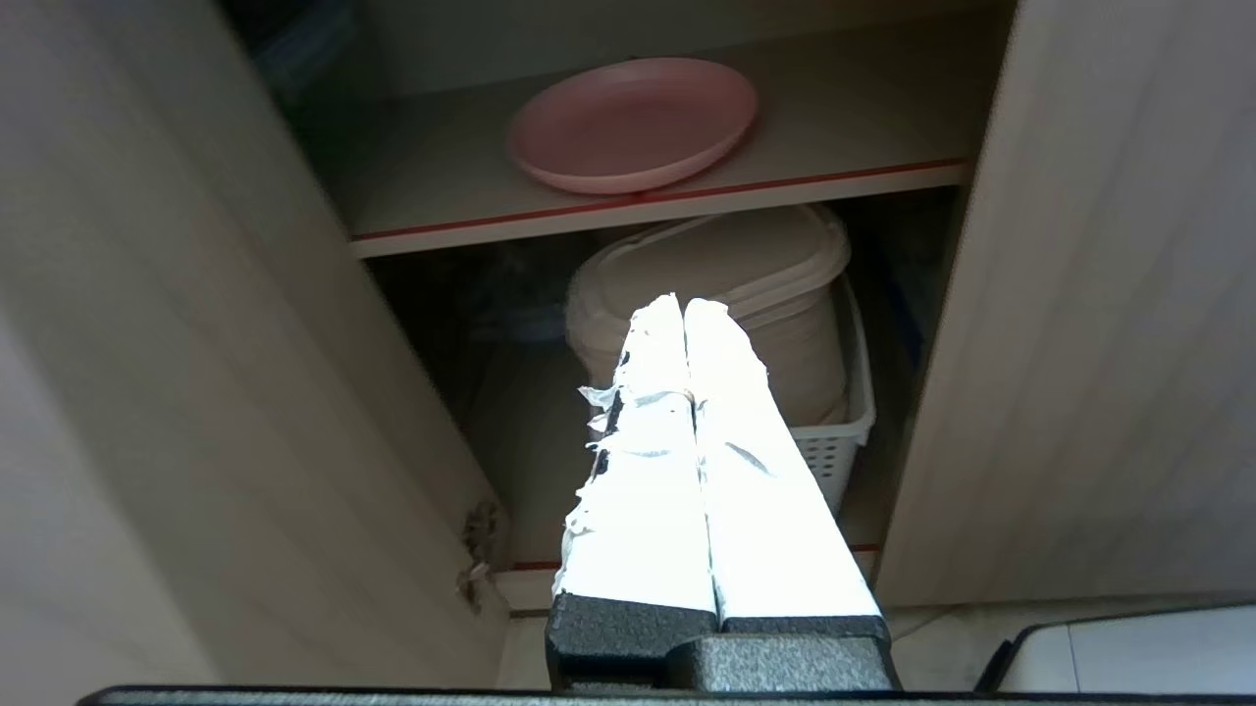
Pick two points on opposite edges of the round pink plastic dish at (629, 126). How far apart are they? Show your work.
True size ≈ 19.2 cm
Edge pixels: (510, 152), (755, 100)
Apparent size = √((755 − 510)² + (152 − 100)²) = 250 px
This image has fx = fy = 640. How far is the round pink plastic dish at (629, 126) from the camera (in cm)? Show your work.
Distance from the camera = focal length × true size / apparent size = 640 × 19.2 / 250 = 49.2 cm
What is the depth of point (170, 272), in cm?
30.9
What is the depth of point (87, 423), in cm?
26.6
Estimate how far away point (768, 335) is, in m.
0.539
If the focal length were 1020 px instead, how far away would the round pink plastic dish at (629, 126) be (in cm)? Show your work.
Distance from the camera = focal length × true size / apparent size = 1020 × 19.2 / 250 = 78.3 cm
